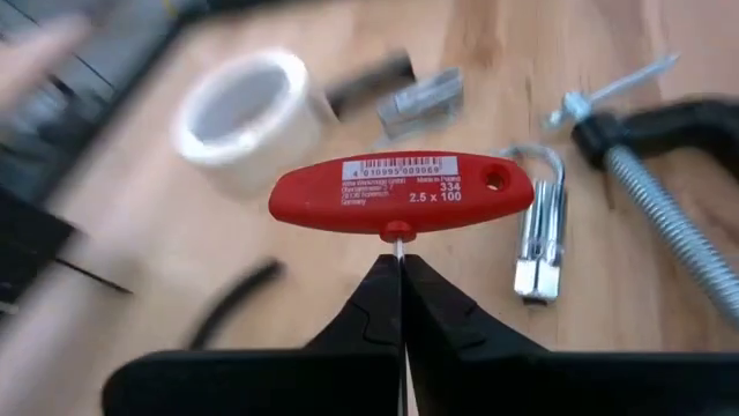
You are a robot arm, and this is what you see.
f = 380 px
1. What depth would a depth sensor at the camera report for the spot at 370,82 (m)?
0.264 meters
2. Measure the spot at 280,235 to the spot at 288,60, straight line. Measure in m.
0.136 meters
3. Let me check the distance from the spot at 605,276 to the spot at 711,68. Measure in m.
0.142 meters
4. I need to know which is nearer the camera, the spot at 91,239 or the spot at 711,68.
the spot at 711,68
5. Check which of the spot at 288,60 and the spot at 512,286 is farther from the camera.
the spot at 288,60
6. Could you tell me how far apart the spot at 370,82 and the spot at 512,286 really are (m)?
0.168 meters
